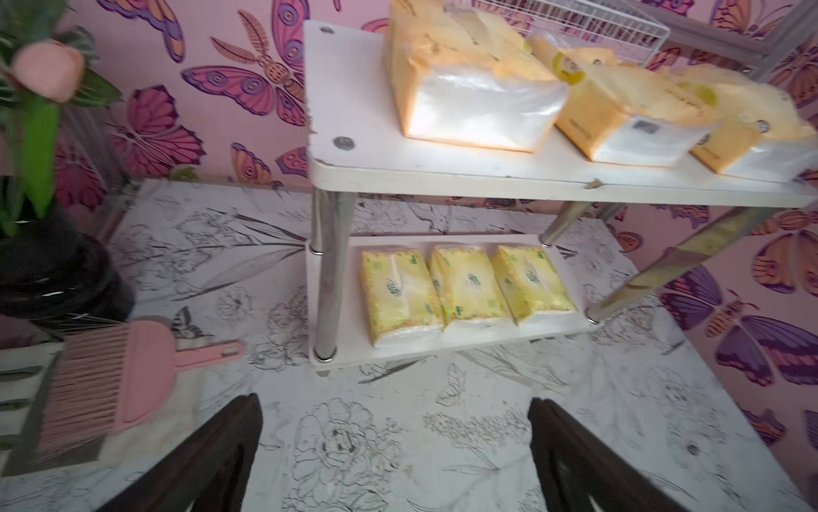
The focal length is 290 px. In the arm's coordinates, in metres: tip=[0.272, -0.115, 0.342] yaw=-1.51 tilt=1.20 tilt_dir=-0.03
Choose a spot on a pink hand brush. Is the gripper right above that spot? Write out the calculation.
Pink hand brush: at (111, 368)
Going straight down, the gripper lands at: (330, 489)
Offset right in the image ≈ -0.276 m
Offset up in the image ≈ 0.103 m
Image right, in the arm's axes = (cos(yaw), sin(yaw)) = (cos(-1.51), sin(-1.51)) = (0.061, -0.998)
Image up, in the arm's axes = (-sin(yaw), cos(yaw)) = (0.998, 0.061)
Move = offset right * image right + offset up * image up = -0.276 * (0.061, -0.998) + 0.103 * (0.998, 0.061) = (0.086, 0.282) m
Goal = tip + move = (0.272, -0.115) + (0.086, 0.282) = (0.358, 0.167) m
Length of the move = sqrt(0.086^2 + 0.282^2) = 0.295 m
Lined up (within 0.02 m)? 0.295 >= 0.02, so no
